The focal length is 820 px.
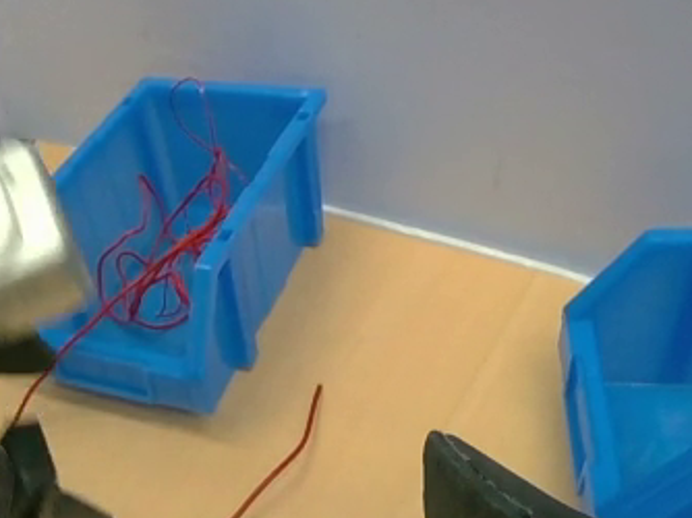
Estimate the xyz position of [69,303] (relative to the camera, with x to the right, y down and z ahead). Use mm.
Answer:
(-73, 11, 210)

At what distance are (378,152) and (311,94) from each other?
0.226 feet

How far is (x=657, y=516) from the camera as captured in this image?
353 mm

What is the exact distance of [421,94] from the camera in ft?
1.91

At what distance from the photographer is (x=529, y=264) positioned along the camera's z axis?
0.61 meters

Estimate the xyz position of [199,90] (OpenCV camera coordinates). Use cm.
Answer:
(-11.0, -12.5, 61.8)

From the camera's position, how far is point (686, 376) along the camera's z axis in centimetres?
50.0

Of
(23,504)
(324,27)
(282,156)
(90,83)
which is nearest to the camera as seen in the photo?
(23,504)

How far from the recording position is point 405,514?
45.2cm

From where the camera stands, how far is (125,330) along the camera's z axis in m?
0.58

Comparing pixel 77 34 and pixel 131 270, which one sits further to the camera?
pixel 77 34

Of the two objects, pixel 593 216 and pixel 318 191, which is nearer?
pixel 593 216

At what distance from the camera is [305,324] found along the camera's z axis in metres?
0.58

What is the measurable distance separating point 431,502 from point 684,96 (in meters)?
0.42

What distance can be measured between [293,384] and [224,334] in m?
0.06

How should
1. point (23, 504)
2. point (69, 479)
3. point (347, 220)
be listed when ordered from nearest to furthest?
point (23, 504)
point (69, 479)
point (347, 220)

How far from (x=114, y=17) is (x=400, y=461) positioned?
434 mm

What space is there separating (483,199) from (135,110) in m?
0.26

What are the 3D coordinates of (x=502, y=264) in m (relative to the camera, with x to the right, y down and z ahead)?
(0.111, 0.005, 0.613)

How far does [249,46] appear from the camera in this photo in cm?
62.8

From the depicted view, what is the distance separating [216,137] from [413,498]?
32.1 centimetres

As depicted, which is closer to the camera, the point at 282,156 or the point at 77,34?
the point at 282,156

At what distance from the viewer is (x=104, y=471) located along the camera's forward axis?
1.584ft
